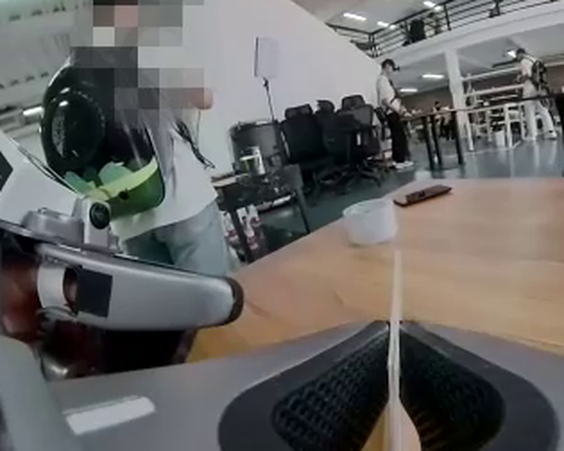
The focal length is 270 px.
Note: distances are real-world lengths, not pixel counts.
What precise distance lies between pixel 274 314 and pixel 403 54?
690.3 cm

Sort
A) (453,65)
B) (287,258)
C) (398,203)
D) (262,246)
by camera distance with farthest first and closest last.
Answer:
1. (453,65)
2. (262,246)
3. (398,203)
4. (287,258)

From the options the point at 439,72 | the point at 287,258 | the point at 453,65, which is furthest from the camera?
the point at 439,72

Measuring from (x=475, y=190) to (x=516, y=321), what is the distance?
514mm

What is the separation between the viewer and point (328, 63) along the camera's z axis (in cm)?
376.5

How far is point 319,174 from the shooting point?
318.9cm

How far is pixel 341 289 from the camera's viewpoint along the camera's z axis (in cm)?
40.3

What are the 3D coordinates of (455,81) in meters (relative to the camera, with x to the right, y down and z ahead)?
(3.534, -3.141, 4.436)

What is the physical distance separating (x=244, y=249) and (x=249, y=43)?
267.7 centimetres

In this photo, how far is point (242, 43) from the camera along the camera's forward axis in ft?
9.62

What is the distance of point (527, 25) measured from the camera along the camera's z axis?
2749mm

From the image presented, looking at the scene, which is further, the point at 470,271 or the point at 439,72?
the point at 439,72

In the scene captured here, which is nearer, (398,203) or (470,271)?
(470,271)

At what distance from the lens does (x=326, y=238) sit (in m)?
0.62

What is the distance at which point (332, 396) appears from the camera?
7.4 centimetres

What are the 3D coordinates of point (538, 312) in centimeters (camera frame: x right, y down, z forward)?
(24.8, 10.4, 19.1)

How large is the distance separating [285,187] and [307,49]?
296.6 cm

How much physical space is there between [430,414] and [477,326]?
8.36 inches

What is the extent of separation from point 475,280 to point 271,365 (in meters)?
0.32

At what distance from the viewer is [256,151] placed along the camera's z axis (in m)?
2.09

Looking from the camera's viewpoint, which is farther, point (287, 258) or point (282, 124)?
point (282, 124)

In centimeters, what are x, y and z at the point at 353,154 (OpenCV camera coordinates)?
(83.6, -86.1, 316.4)

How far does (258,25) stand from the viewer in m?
3.04
